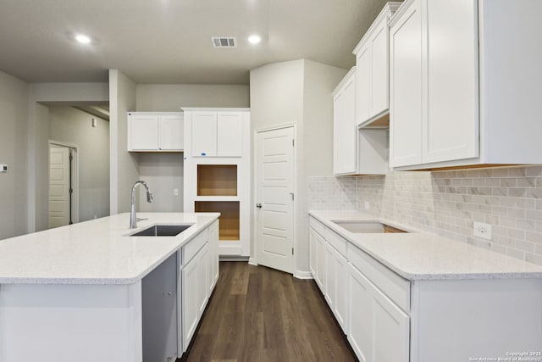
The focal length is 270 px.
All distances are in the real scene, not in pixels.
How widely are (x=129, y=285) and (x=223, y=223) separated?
3406 millimetres

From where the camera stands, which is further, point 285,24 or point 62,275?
point 285,24

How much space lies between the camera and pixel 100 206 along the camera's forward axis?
265 inches

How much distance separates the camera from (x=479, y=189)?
1556 mm

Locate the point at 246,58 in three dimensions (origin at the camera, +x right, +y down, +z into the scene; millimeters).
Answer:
(-352, -1718, 3771)

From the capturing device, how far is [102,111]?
6473 mm

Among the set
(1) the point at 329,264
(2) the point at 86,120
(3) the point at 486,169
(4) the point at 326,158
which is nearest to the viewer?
(3) the point at 486,169

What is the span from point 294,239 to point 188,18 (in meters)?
2.91

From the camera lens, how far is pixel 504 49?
3.69 ft

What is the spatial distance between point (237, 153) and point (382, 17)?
2708 mm

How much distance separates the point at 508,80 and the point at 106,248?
2.19 meters

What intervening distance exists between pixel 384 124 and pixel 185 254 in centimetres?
207

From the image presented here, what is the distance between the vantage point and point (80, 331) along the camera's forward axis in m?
1.17

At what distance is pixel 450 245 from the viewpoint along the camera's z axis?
164 centimetres

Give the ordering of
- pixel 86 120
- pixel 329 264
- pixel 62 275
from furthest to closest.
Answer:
1. pixel 86 120
2. pixel 329 264
3. pixel 62 275

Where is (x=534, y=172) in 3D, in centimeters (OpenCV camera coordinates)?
(123, -4, 125)

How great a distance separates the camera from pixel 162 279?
72.2 inches

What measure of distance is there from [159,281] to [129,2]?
260cm

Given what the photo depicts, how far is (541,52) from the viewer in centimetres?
113

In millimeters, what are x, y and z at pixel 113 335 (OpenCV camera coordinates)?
(-682, 669, 1162)

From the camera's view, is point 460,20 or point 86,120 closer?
point 460,20

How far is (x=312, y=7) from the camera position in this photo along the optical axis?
2615 millimetres

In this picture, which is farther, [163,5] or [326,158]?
[326,158]
